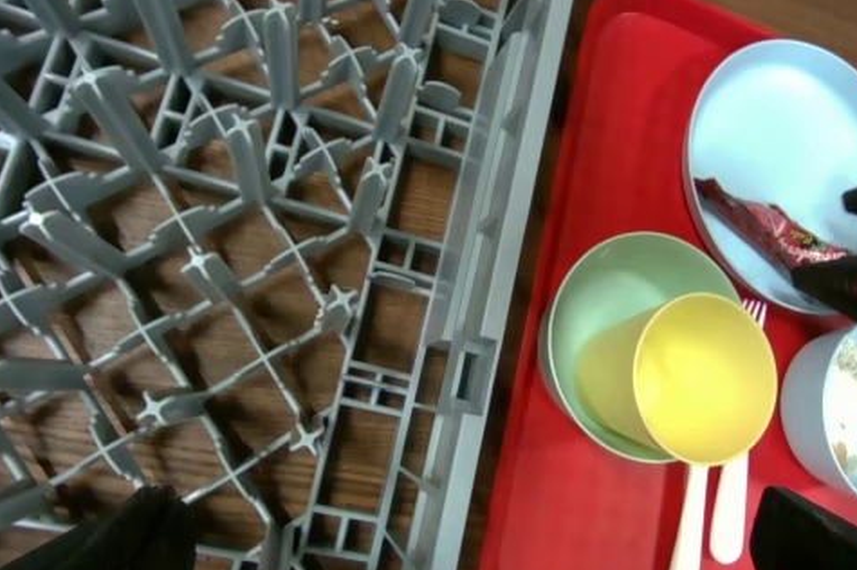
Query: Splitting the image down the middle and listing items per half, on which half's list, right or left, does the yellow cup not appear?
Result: Left
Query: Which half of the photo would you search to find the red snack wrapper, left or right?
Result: Right
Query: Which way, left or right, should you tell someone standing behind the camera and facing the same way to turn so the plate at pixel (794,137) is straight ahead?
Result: Right
